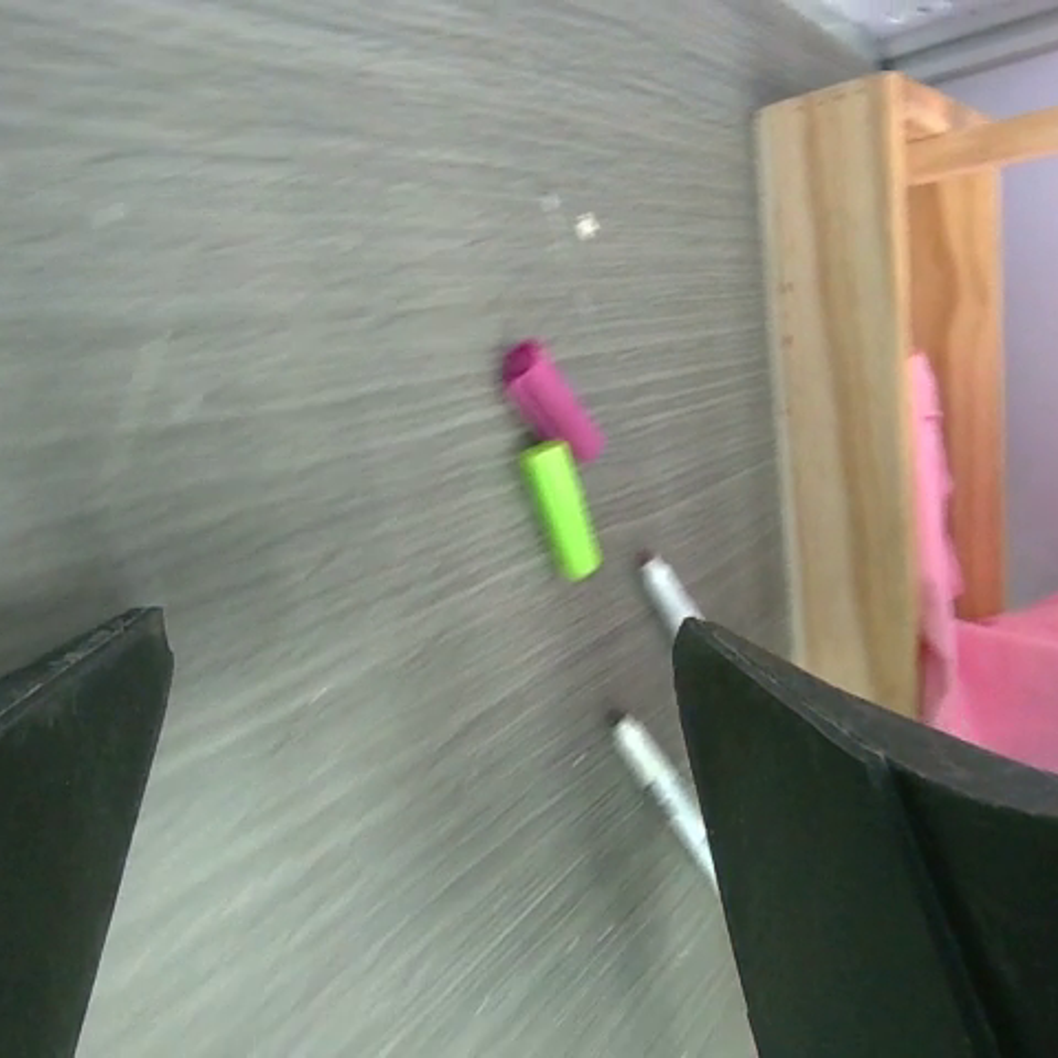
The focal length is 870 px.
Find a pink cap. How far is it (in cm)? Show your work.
Location: (552, 400)
Endpoints: (523, 422), (571, 391)
Size in the image = sqrt((571 - 523)^2 + (422 - 391)^2) = 57 px
Actual size: about 1.5 cm
Depth = focal length * actual size / size in the image = 870 * 1.5 / 57 = 22.9 cm
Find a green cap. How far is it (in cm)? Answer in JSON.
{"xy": [560, 510], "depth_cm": 23.6}
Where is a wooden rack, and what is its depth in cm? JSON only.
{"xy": [840, 375], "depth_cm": 35.9}
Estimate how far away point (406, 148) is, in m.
0.200
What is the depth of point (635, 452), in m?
0.285
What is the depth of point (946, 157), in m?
0.396
